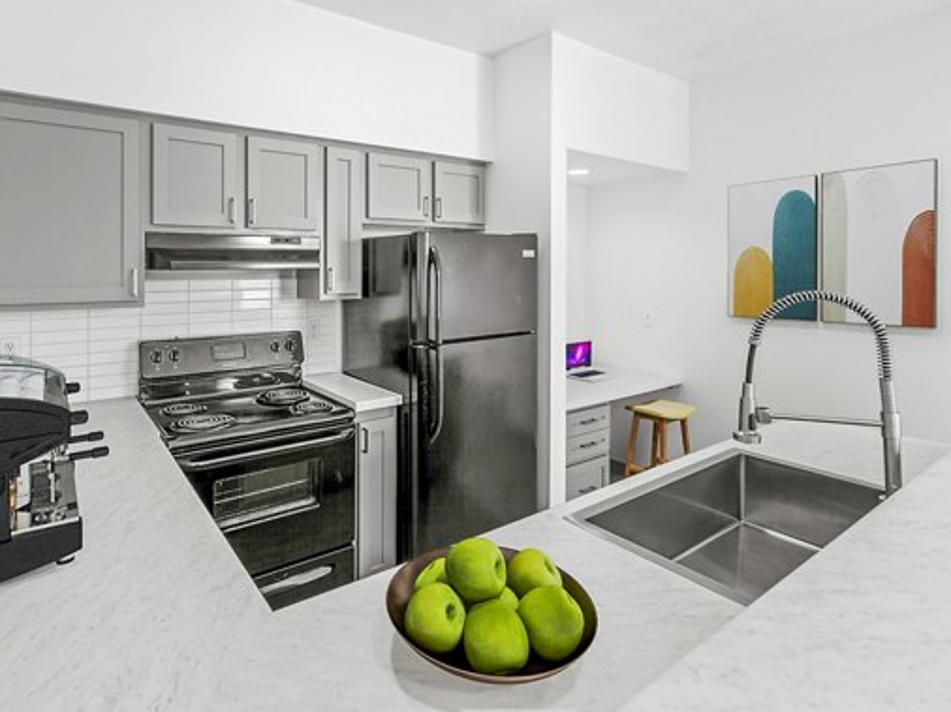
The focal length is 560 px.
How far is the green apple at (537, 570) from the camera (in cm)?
75.0
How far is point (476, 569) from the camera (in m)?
0.712
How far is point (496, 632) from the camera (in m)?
0.663
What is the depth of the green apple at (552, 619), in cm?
67.6
